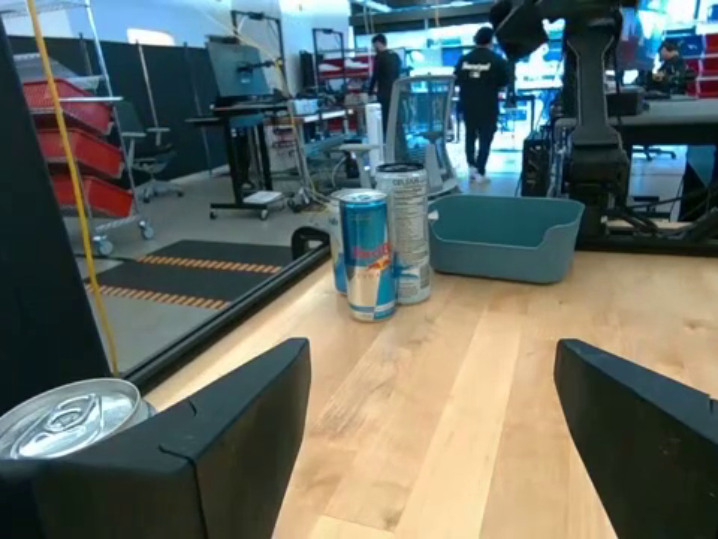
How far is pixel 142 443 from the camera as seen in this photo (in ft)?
0.206

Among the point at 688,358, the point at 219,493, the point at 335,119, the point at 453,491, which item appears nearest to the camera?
the point at 219,493

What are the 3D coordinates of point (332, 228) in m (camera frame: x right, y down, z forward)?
(-0.030, -0.049, 0.591)

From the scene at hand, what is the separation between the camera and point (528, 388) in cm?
42.0

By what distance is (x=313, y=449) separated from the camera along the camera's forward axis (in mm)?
374

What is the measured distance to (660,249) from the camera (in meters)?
0.686

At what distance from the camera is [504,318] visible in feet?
1.789

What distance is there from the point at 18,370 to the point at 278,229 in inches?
99.58

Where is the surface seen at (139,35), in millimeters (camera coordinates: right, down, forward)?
(-1870, -2011, 4318)

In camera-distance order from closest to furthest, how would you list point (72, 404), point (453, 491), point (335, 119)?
point (72, 404) → point (453, 491) → point (335, 119)

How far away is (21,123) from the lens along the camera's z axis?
4.411 feet

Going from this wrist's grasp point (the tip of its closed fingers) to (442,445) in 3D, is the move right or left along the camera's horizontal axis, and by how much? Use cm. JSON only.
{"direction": "right", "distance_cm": 4.4}

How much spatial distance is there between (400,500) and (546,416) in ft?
0.472

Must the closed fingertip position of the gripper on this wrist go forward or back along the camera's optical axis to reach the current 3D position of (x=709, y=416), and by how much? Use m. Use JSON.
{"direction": "back", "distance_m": 0.043}

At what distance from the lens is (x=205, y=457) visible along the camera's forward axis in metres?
0.062

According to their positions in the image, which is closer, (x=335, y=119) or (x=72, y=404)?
(x=72, y=404)

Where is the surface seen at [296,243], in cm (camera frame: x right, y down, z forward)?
(-10.2, -4.4, 82.7)

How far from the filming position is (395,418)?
39.9cm

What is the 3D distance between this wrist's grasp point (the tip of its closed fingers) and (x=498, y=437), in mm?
293

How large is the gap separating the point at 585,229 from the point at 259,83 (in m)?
3.781

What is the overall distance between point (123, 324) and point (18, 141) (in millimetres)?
1376

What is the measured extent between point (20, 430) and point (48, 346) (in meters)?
1.449

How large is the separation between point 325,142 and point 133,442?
425.9 centimetres

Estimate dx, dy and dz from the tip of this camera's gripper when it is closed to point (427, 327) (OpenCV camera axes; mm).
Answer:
(59, 45, 436)

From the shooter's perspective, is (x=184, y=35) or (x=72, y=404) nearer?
(x=72, y=404)

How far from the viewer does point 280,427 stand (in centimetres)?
8.6
